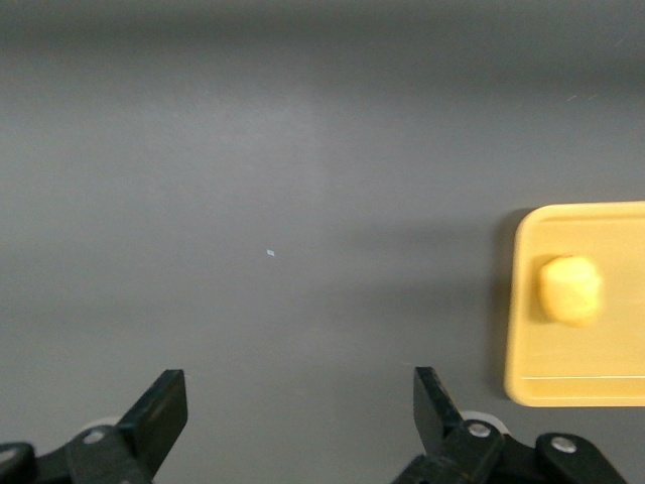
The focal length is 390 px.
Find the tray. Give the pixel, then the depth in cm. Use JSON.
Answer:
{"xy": [605, 377], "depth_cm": 51.8}

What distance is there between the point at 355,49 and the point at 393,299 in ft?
1.014

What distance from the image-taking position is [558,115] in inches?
17.93

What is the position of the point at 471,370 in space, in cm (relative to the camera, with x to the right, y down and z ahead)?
(19.8, 16.9, 52.8)

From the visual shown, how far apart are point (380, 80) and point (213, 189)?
9.54 inches

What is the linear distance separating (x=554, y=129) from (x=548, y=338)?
10.42 inches

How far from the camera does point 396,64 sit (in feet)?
1.482

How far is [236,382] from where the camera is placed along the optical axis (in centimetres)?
54.8

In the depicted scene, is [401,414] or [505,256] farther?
[401,414]

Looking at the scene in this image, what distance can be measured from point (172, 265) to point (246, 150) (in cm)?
18.1

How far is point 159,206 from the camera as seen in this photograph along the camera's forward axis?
49.9cm

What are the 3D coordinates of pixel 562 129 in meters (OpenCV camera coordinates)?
(0.281, -0.138, 0.458)

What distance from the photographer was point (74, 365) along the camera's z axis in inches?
21.81

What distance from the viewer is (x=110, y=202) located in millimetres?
501

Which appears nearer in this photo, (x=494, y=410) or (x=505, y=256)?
(x=505, y=256)

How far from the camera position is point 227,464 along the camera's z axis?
22.73 inches

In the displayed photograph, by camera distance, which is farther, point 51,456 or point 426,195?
point 426,195

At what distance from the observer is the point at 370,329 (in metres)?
0.522
